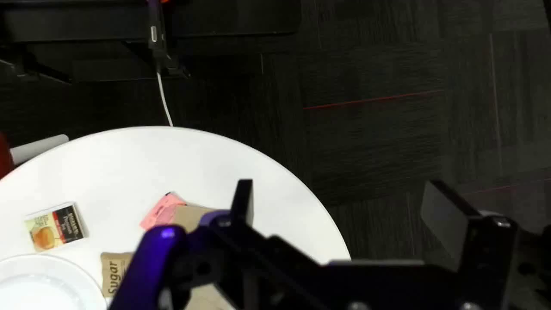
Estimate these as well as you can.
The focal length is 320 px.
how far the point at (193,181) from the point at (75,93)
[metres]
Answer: 0.93
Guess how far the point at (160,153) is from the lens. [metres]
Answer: 0.44
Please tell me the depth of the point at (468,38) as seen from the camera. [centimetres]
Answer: 137
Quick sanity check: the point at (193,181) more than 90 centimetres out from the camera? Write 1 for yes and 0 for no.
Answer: 0
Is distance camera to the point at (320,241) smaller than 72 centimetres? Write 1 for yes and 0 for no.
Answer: 1
